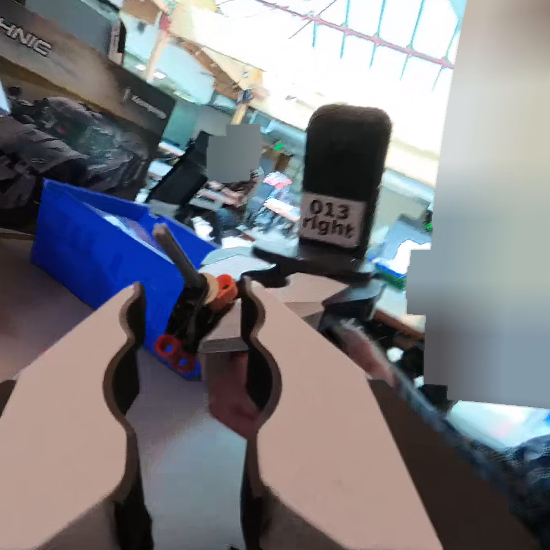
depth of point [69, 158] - 617 mm.
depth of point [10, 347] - 337 mm.
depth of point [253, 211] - 4831 mm.
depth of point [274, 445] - 76 mm.
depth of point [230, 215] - 4493 mm.
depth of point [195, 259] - 662 mm.
